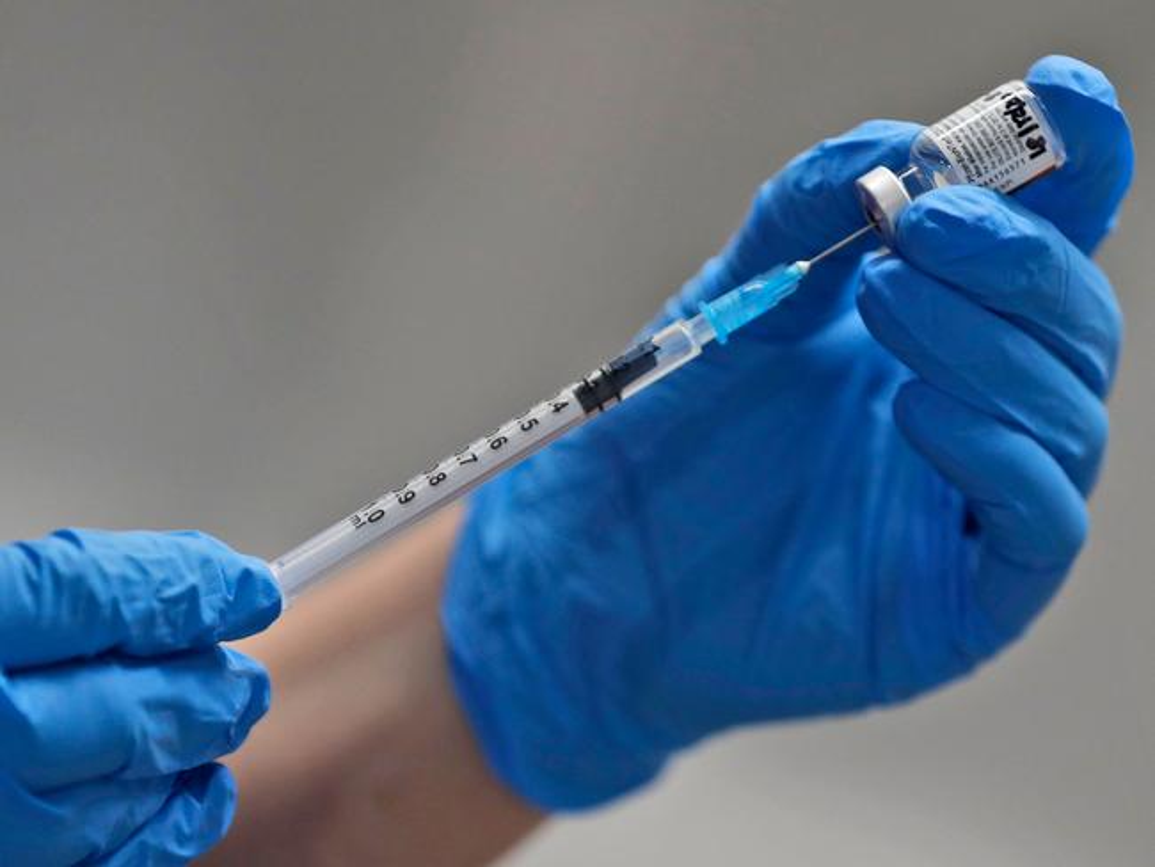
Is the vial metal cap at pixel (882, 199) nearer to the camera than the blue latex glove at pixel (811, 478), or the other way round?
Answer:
That would be the vial metal cap.
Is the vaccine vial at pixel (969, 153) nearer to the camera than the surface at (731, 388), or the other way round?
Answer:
That would be the vaccine vial at pixel (969, 153).
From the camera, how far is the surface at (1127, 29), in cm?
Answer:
Somewhere near 45.0 cm.
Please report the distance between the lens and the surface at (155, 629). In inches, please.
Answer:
Its depth is about 12.8 in.
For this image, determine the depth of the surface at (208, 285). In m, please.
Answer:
About 0.521 m from the camera.
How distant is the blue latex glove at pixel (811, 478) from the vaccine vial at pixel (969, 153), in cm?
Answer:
Close to 8.7 cm.
